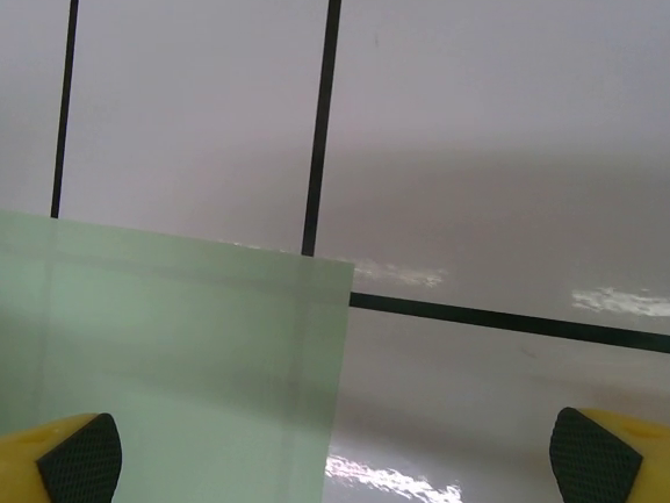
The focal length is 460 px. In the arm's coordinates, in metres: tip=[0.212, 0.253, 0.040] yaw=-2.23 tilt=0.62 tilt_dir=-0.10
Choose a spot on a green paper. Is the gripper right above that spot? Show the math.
Green paper: at (207, 343)
Where the gripper would land: (376, 400)
Error right in the picture ≈ -0.052 m
Error up in the picture ≈ 0.014 m
Picture right, in the arm's axes = (cos(yaw), sin(yaw)) = (cos(-2.23), sin(-2.23)) = (-0.612, -0.790)
Picture up, in the arm's axes = (-sin(yaw), cos(yaw)) = (0.790, -0.612)
Move = error right × picture right + error up × picture up = -0.052 × (-0.612, -0.790) + 0.014 × (0.790, -0.612) = (0.043, 0.033) m
Goal = tip + move = (0.212, 0.253) + (0.043, 0.033) = (0.255, 0.286) m
Length of the move = √(0.043² + 0.033²) = 0.054 m
Lined up (within 0.02 m)? 0.054 ≥ 0.02, so no
